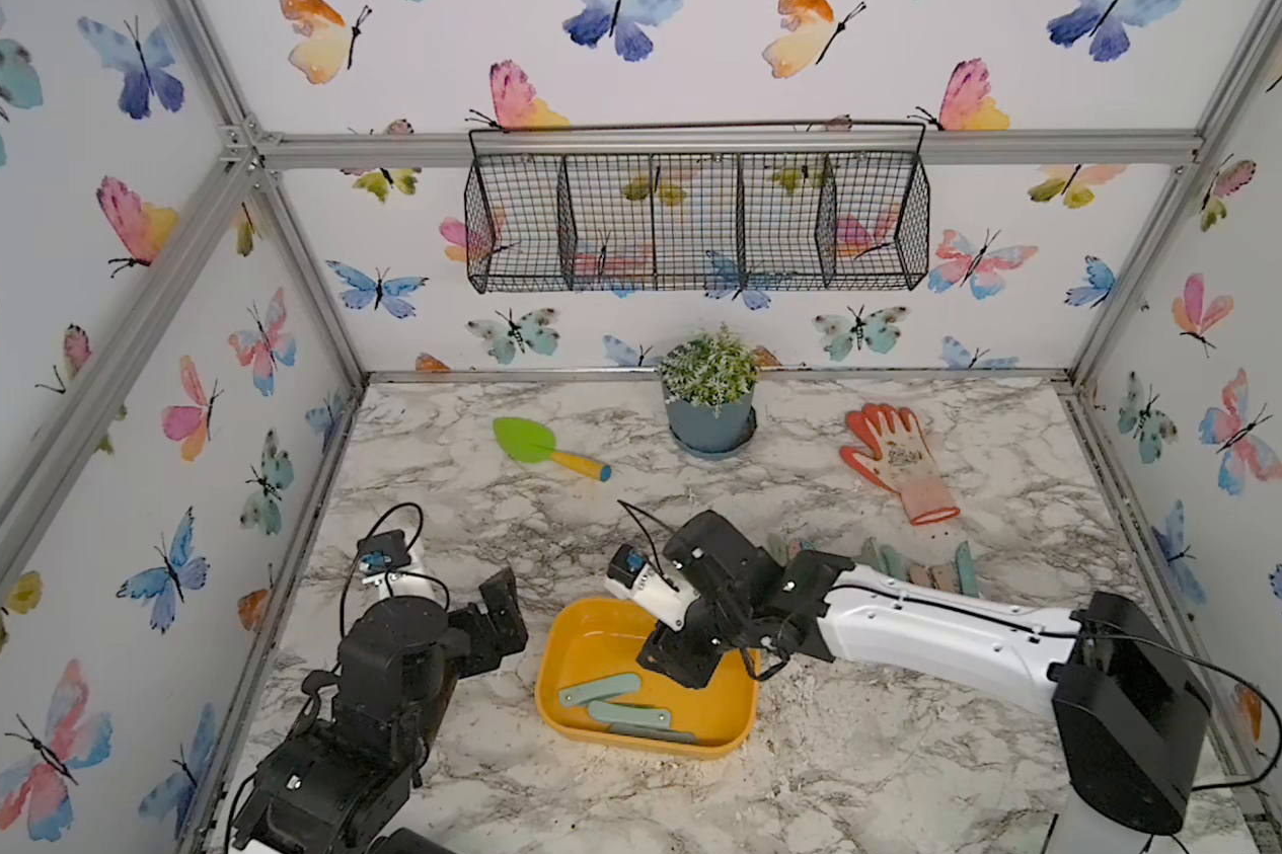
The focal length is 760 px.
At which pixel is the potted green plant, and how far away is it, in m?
(712, 377), 1.014 m
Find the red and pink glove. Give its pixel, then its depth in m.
(906, 465), 1.103 m
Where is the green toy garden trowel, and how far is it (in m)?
(522, 438), 1.158 m
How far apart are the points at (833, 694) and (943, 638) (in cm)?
39.5
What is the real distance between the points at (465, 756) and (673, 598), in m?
0.33
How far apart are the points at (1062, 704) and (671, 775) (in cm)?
50.8
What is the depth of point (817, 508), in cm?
107.6
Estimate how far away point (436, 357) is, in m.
1.25
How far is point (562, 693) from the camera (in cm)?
89.5
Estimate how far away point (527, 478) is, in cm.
110.7
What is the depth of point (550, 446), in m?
1.14
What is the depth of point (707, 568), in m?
0.66
